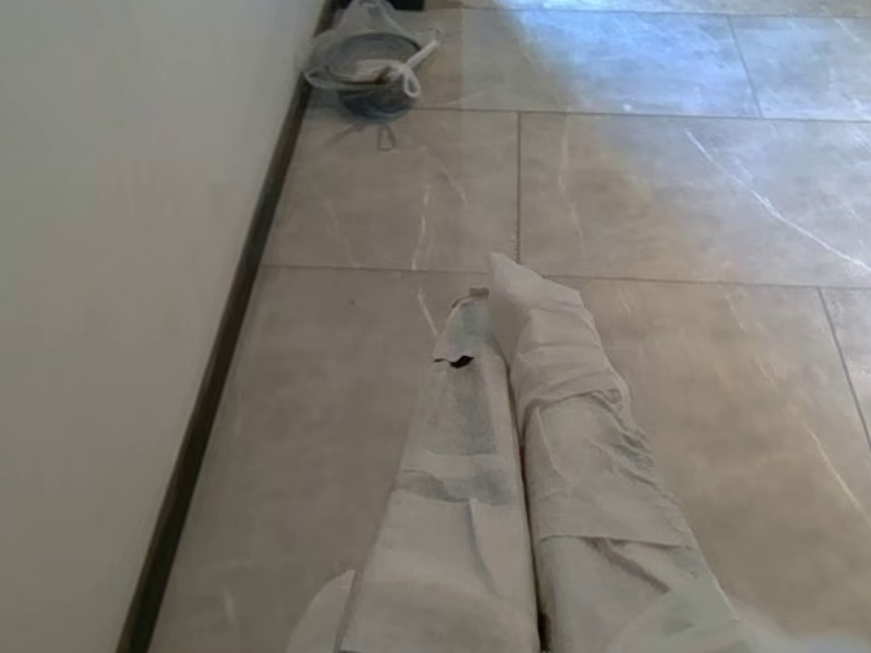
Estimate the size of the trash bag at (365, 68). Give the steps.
Actual span ≈ 16.4 cm
Endpoints: (341, 103), (398, 22)
Span in pixels = sqrt((398 - 341)^2 + (103 - 22)^2) = 99 px
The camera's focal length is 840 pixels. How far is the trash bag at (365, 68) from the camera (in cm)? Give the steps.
Distance = focal length * actual span / span in pixels = 840 * 16.4 / 99 = 139.2 cm
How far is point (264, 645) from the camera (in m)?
0.808
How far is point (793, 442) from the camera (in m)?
0.959
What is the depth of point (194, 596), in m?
0.843
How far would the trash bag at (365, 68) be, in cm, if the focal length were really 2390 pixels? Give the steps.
Distance = focal length * actual span / span in pixels = 2390 * 16.4 / 99 = 395.9 cm
